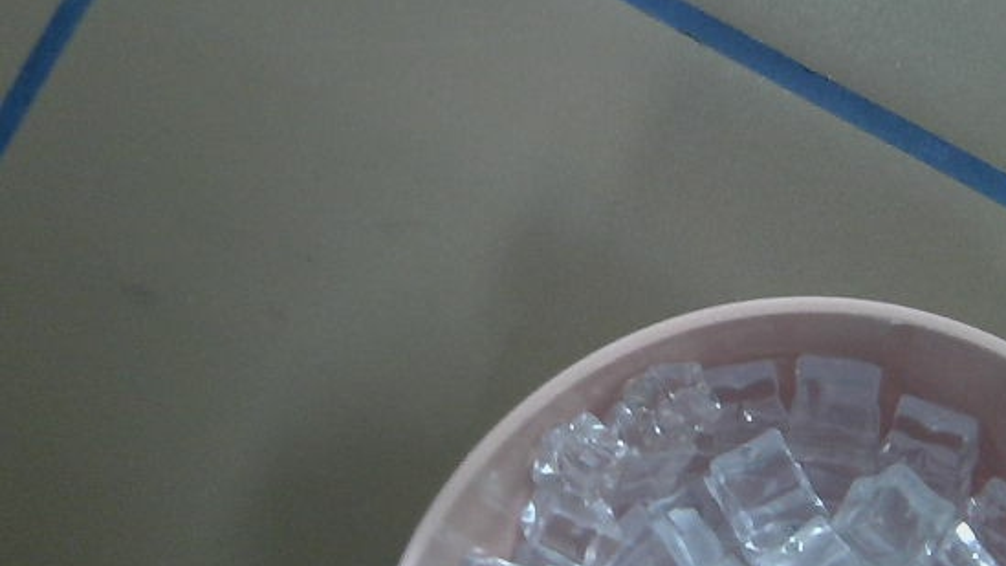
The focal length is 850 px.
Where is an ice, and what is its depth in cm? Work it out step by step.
Position in the image: (929, 436)
Opposite edges: (889, 431), (975, 464)
Span in pixels = √((975 - 889)² + (464 - 431)²) = 92 px
Real span ≈ 2.5 cm
Distance from the camera = focal length · real span / span in pixels = 850 · 2.5 / 92 = 23.1 cm
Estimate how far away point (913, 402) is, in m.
0.237
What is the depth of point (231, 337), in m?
0.289
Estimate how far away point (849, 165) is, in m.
0.288
